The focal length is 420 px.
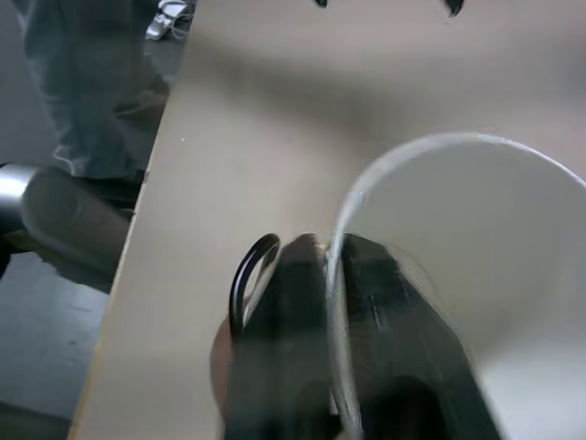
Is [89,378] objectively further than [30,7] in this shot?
No

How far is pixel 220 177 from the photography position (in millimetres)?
330

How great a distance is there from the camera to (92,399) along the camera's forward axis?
0.248m

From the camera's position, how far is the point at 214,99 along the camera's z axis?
0.364m

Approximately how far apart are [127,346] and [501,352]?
22.5cm

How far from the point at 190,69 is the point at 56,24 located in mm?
387

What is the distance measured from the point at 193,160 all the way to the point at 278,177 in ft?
0.230

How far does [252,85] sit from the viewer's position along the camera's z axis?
1.237 ft

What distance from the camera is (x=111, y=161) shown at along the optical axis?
3.158 ft

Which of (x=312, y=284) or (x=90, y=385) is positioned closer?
(x=312, y=284)

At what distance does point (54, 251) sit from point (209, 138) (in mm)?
229

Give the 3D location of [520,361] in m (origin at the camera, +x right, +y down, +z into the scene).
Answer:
(0.058, 0.036, 0.107)

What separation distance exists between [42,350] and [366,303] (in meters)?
1.061

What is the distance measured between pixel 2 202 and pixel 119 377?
0.229 m

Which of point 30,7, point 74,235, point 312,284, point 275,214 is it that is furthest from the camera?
point 30,7

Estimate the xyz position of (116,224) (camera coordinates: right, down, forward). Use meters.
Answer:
(-0.221, 0.005, 0.515)

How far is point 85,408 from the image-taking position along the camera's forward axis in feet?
0.805

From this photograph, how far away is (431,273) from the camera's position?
0.129 m

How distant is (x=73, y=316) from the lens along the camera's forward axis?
37.99 inches

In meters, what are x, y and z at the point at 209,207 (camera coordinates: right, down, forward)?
(-0.064, -0.010, 0.317)

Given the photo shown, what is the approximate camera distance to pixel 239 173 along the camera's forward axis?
1.098 ft

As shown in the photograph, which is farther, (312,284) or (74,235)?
(74,235)

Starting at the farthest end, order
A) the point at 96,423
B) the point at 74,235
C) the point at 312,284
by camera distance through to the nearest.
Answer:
the point at 74,235
the point at 96,423
the point at 312,284
